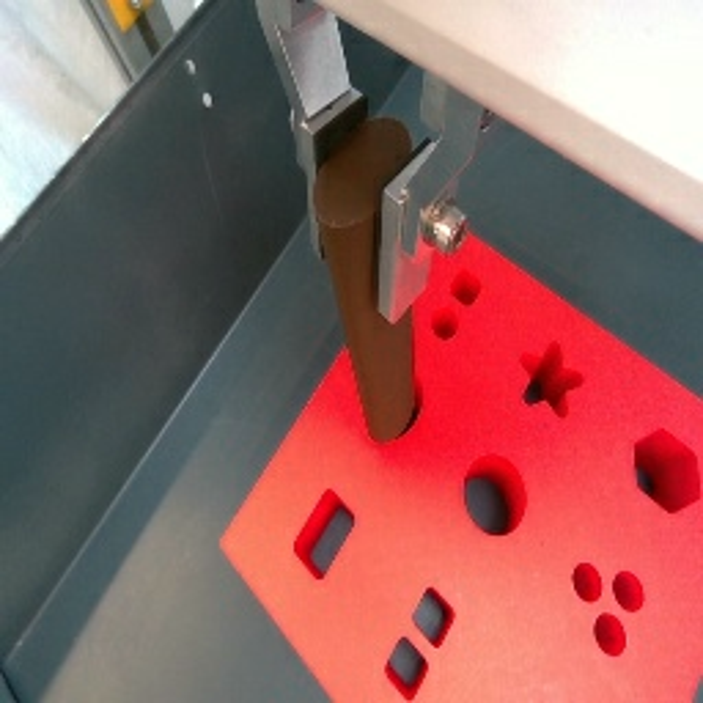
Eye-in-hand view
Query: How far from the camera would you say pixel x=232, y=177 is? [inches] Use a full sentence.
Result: Relative to the camera, pixel x=232, y=177 sits at a depth of 12.9 inches.
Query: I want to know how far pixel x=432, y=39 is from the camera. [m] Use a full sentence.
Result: The depth of pixel x=432, y=39 is 0.077 meters.
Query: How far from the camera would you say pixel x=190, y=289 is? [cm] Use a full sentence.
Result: The distance between the lens and pixel x=190, y=289 is 33.0 centimeters.
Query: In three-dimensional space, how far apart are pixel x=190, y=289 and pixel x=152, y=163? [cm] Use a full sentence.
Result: As the crow flies, pixel x=190, y=289 to pixel x=152, y=163 is 7.5 centimeters.
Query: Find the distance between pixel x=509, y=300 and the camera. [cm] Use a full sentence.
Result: Looking through the camera, pixel x=509, y=300 is about 28.5 centimeters away.
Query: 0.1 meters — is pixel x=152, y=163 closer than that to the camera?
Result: nope
